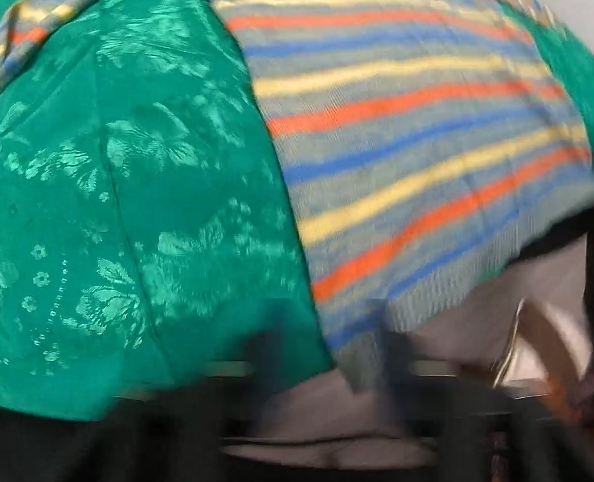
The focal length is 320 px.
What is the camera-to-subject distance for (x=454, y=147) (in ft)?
0.579

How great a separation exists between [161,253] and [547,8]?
82.8 cm

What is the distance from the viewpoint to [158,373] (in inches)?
4.56

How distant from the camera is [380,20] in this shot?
0.197m

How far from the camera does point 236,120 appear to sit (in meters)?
0.147

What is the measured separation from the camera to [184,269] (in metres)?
0.126

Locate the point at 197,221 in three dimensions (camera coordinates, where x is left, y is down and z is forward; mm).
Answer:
(43, -8, 131)

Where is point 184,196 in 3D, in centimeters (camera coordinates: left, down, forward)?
(4.9, -1.9, 13.1)

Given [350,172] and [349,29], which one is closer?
[350,172]

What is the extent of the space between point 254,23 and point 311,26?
0.039 meters

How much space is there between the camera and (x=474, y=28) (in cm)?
23.4

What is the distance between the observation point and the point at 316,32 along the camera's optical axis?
179 mm

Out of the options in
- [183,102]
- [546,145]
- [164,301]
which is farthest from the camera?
[546,145]

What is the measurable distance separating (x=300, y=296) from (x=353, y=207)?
0.164 feet

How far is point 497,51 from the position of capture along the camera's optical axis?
0.232m

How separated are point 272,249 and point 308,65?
4.44 inches

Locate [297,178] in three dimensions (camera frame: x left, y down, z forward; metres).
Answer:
(0.000, -0.029, 0.146)

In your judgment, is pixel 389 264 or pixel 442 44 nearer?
pixel 389 264

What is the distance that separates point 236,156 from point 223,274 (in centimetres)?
5.4

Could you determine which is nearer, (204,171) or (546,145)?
(204,171)

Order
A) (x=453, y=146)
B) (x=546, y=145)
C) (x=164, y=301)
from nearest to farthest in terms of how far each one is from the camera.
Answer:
(x=164, y=301), (x=453, y=146), (x=546, y=145)

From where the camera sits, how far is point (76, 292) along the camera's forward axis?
4.34 inches

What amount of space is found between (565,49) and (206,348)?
654 millimetres
